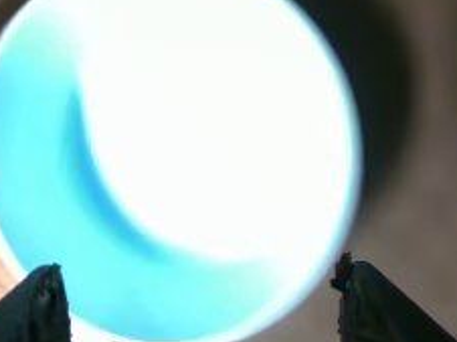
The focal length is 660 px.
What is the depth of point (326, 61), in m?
0.180
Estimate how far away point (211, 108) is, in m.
0.237
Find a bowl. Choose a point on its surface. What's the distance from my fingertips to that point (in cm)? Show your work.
Where the fingertips would meet: pixel (188, 319), depth ≈ 9.5 cm
Bowl: pixel (166, 140), depth ≈ 24.2 cm
Forward = object depth − fingertip depth = 24.2 − 9.5 = 14.7 cm
Right of the fingertips ≈ -0.8 cm
Down from the fingertips ≈ -1.2 cm
Total distance = √(forward² + right² + down²) = √(14.7² + (-0.8)² + (-1.2)²) = 14.8 cm
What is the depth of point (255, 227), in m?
0.232
